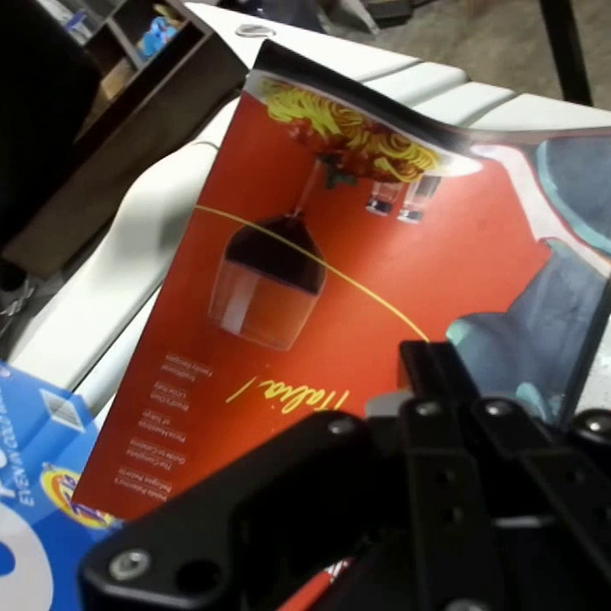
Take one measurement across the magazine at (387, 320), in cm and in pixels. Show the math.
True span ≈ 22.0 cm
Endpoints: (180, 245), (579, 389)
Span in the image = √((579 - 180)² + (389 - 245)²) = 424 px
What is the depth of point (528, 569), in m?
0.087
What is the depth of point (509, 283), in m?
0.306
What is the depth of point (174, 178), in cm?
56.0
